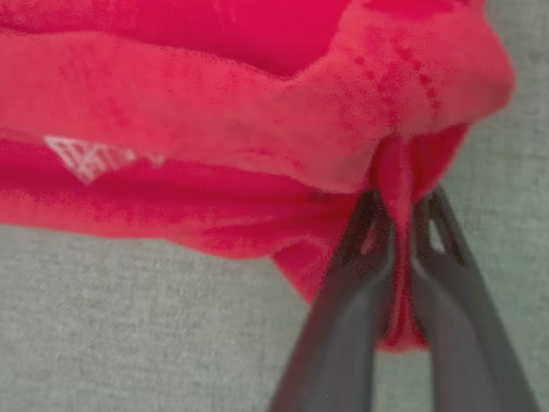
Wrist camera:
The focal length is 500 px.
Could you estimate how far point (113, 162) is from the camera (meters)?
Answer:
0.115 m
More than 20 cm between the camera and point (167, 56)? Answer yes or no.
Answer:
no
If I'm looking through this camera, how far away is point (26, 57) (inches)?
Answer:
4.4 in
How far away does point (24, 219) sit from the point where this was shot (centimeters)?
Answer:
12.4 cm
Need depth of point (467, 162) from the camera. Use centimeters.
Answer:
10.0 cm
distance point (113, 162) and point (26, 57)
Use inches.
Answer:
1.0 in
